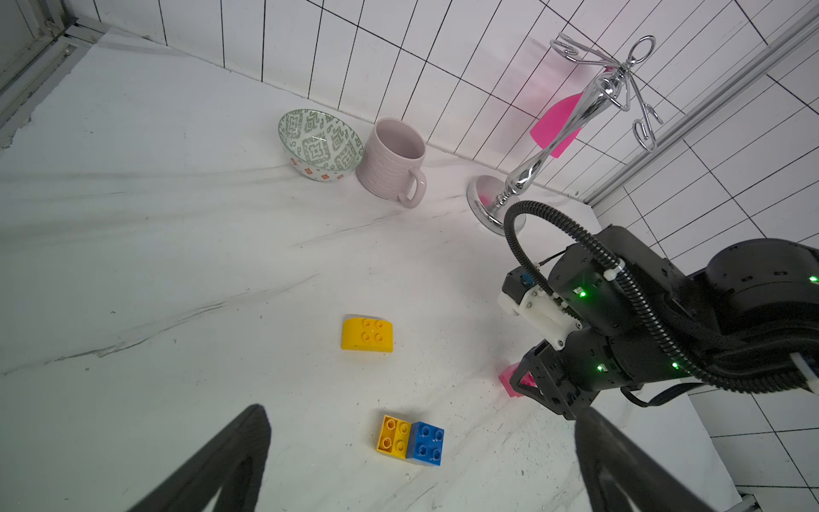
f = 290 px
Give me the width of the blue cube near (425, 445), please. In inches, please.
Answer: around 1.4 inches
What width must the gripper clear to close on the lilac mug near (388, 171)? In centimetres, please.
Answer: around 9.2 centimetres
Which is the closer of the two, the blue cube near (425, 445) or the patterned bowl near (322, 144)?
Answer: the blue cube
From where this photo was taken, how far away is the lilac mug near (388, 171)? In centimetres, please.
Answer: around 44.5 centimetres
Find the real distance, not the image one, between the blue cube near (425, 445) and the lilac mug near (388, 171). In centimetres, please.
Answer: around 34.4 centimetres
